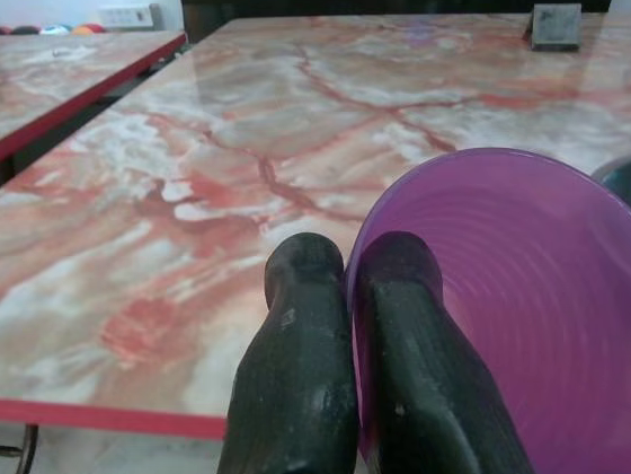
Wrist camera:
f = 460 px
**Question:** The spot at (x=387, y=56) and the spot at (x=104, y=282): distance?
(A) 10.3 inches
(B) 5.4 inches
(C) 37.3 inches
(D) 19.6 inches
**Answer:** (D)

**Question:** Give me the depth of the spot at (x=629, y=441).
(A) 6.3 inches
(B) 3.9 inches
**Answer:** (B)

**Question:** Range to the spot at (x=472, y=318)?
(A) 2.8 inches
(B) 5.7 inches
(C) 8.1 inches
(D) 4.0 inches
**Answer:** (B)

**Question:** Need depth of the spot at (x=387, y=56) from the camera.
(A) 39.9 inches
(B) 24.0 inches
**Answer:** (B)

